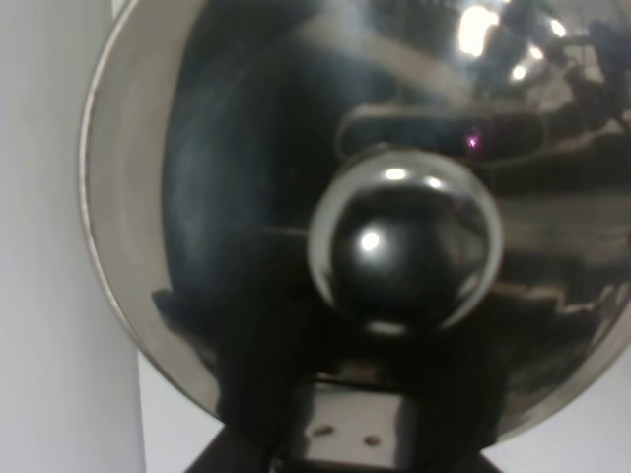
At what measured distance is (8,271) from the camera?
308 millimetres

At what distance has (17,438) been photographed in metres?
0.340

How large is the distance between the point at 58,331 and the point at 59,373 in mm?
28

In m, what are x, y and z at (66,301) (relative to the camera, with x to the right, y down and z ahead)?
(-0.143, 0.034, 0.340)

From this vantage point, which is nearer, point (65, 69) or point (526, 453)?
point (526, 453)

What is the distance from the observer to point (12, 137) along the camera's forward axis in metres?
0.292

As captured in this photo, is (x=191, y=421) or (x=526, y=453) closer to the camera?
(x=526, y=453)

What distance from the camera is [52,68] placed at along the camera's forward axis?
0.975ft

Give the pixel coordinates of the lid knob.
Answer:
(404, 247)

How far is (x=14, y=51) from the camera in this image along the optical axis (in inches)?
11.39

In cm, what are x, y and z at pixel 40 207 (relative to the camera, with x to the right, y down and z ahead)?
(-14.4, -1.7, 31.1)

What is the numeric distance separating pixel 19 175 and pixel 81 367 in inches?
4.89

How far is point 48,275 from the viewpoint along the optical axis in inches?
12.87

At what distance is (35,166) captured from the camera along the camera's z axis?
0.995ft

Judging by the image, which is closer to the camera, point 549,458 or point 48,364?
point 549,458

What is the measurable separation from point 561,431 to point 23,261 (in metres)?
0.265

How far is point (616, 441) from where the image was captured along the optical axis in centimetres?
19.1

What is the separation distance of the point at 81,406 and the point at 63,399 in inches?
0.55
